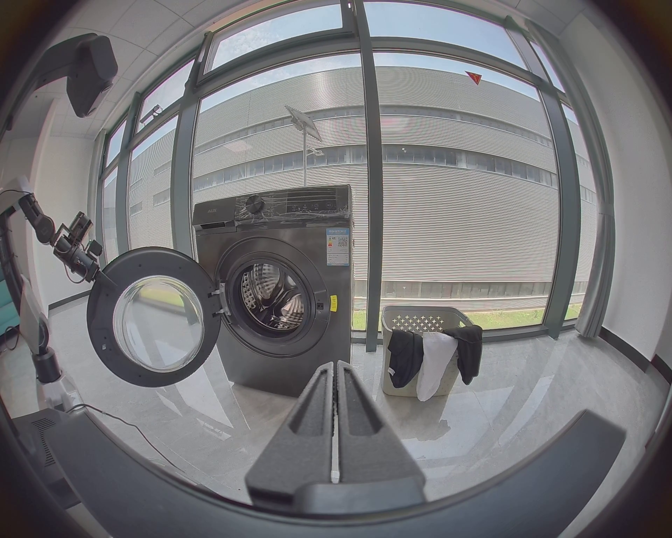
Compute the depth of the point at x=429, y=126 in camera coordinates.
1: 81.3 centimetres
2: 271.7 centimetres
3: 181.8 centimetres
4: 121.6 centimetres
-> 1: 81.3 centimetres
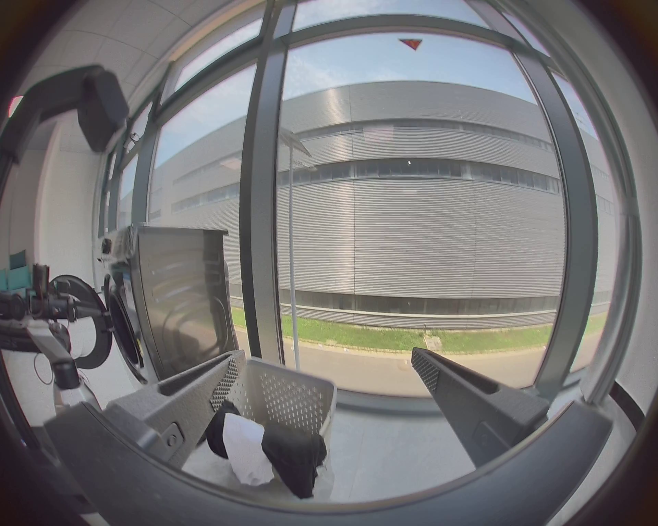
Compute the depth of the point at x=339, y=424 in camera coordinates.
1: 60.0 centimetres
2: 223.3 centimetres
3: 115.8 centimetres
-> 1: 60.0 centimetres
